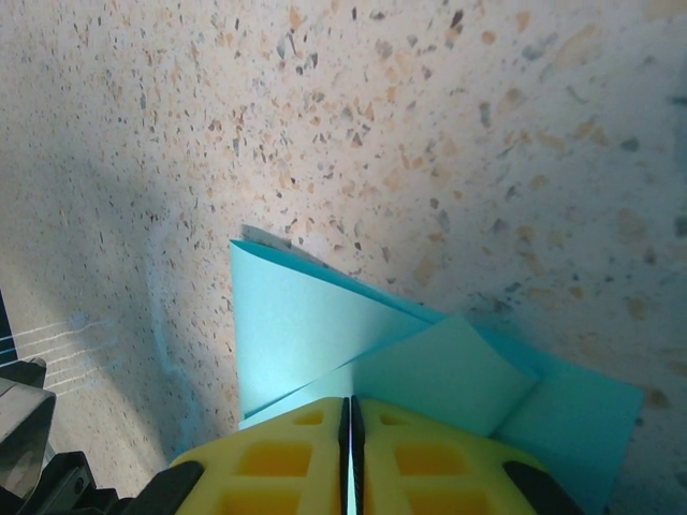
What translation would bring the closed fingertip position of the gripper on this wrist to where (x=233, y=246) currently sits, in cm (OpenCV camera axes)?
(-3.0, -3.9, 1.6)

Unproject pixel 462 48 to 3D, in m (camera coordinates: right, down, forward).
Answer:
(0.017, -0.032, 0.062)

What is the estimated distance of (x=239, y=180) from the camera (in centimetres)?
10.8

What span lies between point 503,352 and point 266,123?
0.229 feet

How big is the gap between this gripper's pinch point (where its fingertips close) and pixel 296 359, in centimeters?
2.0

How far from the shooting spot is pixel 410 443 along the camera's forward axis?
69 mm

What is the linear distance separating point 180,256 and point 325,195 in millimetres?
75

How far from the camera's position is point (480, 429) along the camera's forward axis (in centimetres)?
7.3

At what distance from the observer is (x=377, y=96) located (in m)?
0.074

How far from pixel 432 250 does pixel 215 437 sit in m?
0.122

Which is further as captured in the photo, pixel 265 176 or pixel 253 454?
pixel 265 176

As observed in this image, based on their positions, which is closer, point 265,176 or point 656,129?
point 656,129

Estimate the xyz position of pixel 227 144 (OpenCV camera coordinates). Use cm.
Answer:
(-3.1, -3.1, 10.9)

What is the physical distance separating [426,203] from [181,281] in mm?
103

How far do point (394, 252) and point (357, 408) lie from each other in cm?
3.1

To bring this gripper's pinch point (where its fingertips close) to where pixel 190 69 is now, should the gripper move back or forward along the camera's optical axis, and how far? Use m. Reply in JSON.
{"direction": "forward", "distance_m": 0.020}

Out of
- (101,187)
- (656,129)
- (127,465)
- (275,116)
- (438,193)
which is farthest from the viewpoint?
(127,465)

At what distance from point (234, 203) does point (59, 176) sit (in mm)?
167

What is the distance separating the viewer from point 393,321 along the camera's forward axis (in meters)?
0.081

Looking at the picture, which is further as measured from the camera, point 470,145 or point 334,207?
point 334,207

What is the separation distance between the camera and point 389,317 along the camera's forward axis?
0.268 ft

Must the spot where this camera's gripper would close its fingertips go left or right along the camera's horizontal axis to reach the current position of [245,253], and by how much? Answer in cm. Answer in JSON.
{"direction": "left", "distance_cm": 2.6}

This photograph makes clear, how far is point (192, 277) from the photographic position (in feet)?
0.455

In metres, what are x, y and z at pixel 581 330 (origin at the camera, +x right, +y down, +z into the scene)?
(0.034, 0.010, 0.059)

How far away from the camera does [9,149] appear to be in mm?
293

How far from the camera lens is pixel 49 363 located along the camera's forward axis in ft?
1.204

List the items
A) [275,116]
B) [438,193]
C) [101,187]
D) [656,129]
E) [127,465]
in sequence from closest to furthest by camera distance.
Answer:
[656,129], [438,193], [275,116], [101,187], [127,465]
